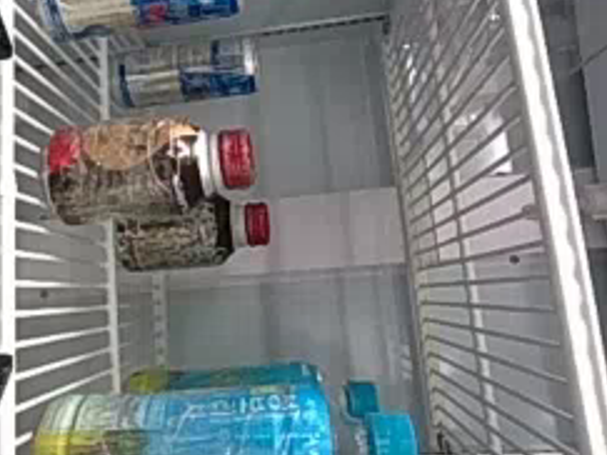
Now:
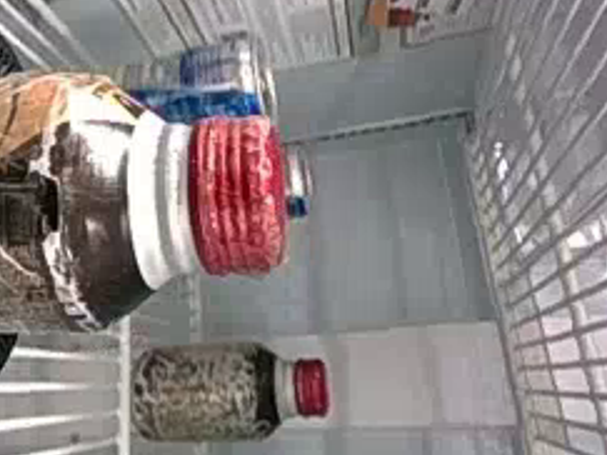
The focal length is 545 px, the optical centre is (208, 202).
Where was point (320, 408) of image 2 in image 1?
[264, 238]
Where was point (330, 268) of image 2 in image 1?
[268, 147]
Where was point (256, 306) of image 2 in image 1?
hidden
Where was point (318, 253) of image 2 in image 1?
[258, 134]
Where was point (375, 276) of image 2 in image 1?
[305, 153]
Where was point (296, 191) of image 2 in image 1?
[248, 70]
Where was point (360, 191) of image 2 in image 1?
[295, 82]
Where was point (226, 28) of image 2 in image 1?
out of view
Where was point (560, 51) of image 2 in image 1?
out of view
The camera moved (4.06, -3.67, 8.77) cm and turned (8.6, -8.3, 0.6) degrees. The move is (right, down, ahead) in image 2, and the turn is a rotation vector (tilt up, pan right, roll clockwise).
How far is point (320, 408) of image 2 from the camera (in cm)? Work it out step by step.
In image 1: (264, 238)
Lens distortion: small
With the camera's turn undone = (264, 238) rotated by (-8.6, 8.3, -0.6) degrees = (349, 323)
Disparity in y = 323 − 408 = -85 px
Pixels from centre = 323 − 202 = 121 px
Depth = (focal length × move down − pixels from centre × move ahead) / disparity = (545 × (-3.67) − 121 × 8.77) / (-85) = (-2000.15 − 1061.17) / (-85) = -3061.32 / (-85) = 36.0 cm
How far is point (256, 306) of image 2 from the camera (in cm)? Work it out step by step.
In image 1: hidden, so can't triangulate
Depth by eye ≈ 54.5 cm
